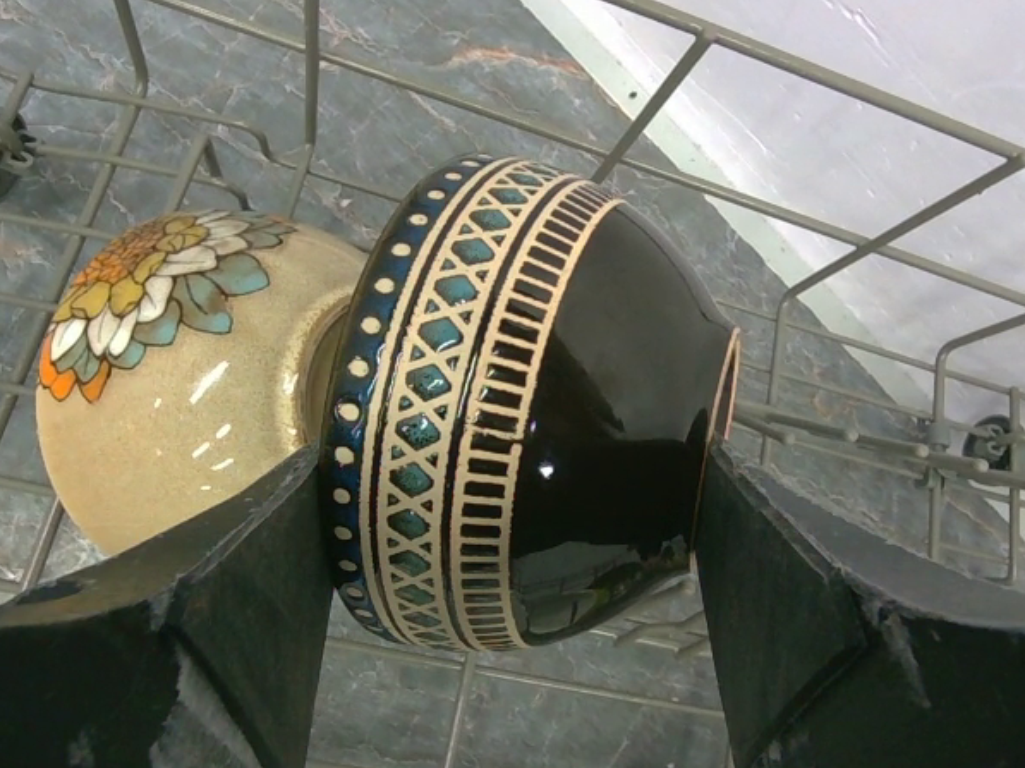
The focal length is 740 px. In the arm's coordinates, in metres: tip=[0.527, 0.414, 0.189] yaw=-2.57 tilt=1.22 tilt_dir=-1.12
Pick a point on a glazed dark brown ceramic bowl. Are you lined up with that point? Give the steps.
Glazed dark brown ceramic bowl: pixel (527, 411)
Going straight down, the gripper lands at: (519, 450)
Offset right in the image ≈ -0.007 m
Offset up in the image ≈ 0.000 m
Image right, in the arm's axes = (cos(yaw), sin(yaw)) = (cos(-2.57), sin(-2.57)) = (-0.841, -0.541)
Image up, in the arm's axes = (-sin(yaw), cos(yaw)) = (0.541, -0.841)
Move = offset right × image right + offset up × image up = -0.007 × (-0.841, -0.541) + 0.000 × (0.541, -0.841) = (0.006, 0.004) m
New position = tip + move = (0.527, 0.414) + (0.006, 0.004) = (0.533, 0.418) m
Distance to move = √(0.006² + 0.004²) = 0.007 m
Lined up (within 0.02 m)? 0.007 < 0.02, so yes
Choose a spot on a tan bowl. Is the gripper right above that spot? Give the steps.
Tan bowl: pixel (189, 346)
Going straight down, the gripper lands at: (519, 450)
Offset right in the image ≈ -0.069 m
Offset up in the image ≈ 0.029 m
Image right, in the arm's axes = (cos(yaw), sin(yaw)) = (cos(-2.57), sin(-2.57)) = (-0.841, -0.541)
Image up, in the arm's axes = (-sin(yaw), cos(yaw)) = (0.541, -0.841)
Move = offset right × image right + offset up × image up = -0.069 × (-0.841, -0.541) + 0.029 × (0.541, -0.841) = (0.074, 0.013) m
New position = tip + move = (0.527, 0.414) + (0.074, 0.013) = (0.601, 0.427) m
Distance to move = √(0.074² + 0.013²) = 0.075 m
Lined up (within 0.02 m)? 0.075 ≥ 0.02, so no
